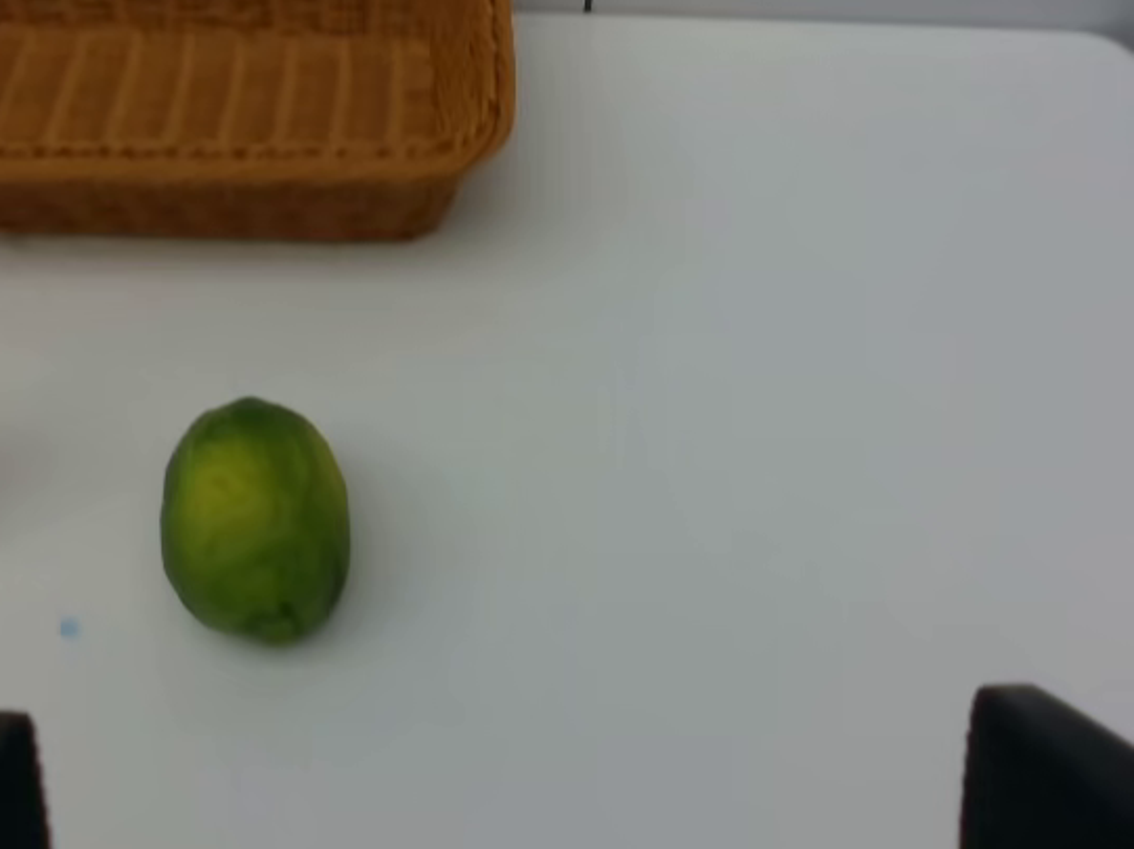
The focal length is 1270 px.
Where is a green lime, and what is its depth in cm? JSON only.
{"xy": [256, 523], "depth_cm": 37.2}
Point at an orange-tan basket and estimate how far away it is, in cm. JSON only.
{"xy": [74, 82], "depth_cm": 59.8}
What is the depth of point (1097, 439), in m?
0.473
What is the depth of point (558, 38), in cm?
62.9
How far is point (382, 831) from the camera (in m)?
0.376
